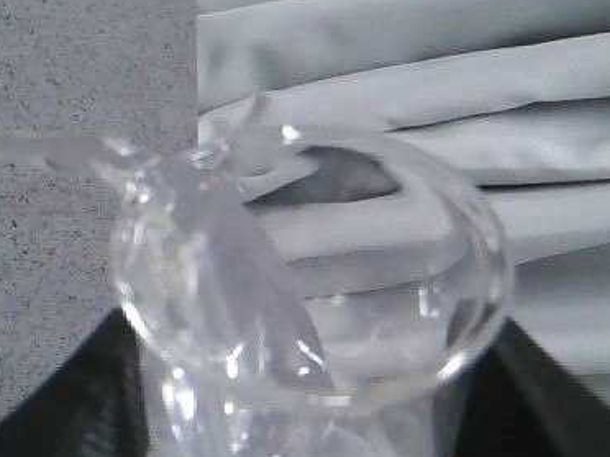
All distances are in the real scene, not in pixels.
Prompt: What distance separates point (373, 56) from point (400, 94)?
Response: 52 mm.

Prompt: What distance separates point (600, 313) from point (548, 423)?
Response: 479 mm.

Prompt: What distance separates point (236, 61) from point (25, 308)?
Response: 270 mm.

Prompt: Where along the depth axis is point (25, 308), counting from the camera?
Response: 420 mm.

Prompt: point (325, 243) or point (400, 94) nearer to camera
Response: Point (325, 243).

Prompt: i need the depth for point (373, 56)
Response: 585 mm.

Prompt: Please report the distance between the lens and point (600, 313).
Response: 533 mm.

Prompt: Checking: how far is point (236, 61) from my camera right now?
Response: 610 mm.

